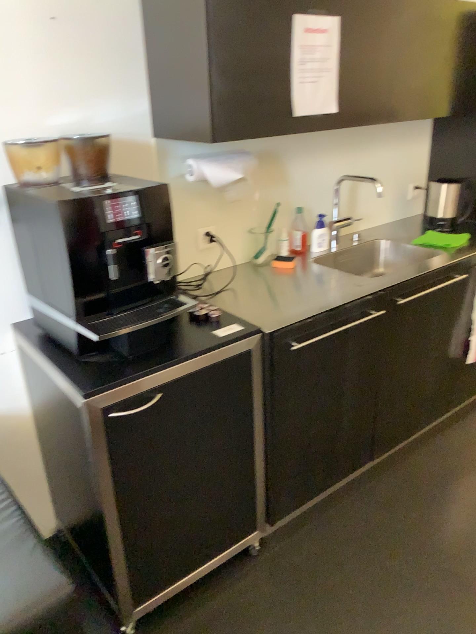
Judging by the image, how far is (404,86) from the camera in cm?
207

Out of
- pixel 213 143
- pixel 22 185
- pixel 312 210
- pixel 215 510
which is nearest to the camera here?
pixel 22 185

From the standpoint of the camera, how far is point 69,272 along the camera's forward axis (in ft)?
4.49

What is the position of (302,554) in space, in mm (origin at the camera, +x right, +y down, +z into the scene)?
(239, 892, 1913)

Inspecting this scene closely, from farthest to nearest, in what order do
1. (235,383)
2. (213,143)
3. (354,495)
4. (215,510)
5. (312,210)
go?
(312,210) > (354,495) > (213,143) > (215,510) > (235,383)

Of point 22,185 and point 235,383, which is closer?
point 22,185

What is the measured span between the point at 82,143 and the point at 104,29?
0.41m

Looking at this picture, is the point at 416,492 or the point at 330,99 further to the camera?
the point at 416,492

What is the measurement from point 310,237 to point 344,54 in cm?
81

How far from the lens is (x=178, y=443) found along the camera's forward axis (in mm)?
1553

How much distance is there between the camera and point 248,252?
2.29 m

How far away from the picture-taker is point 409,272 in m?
2.08

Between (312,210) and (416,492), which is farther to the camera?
(312,210)

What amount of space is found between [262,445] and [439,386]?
1082 millimetres

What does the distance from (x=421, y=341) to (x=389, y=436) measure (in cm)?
45

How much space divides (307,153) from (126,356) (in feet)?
4.46

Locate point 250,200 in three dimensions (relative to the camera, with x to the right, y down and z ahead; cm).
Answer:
(6, -46, 222)

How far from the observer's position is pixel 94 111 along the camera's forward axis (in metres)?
1.70

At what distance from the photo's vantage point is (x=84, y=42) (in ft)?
5.28

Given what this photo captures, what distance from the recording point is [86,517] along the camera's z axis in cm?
166

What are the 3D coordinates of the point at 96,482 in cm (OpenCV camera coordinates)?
(-38, 47, 144)

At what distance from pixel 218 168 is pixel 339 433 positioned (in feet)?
3.63

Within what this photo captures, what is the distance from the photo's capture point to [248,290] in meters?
2.00
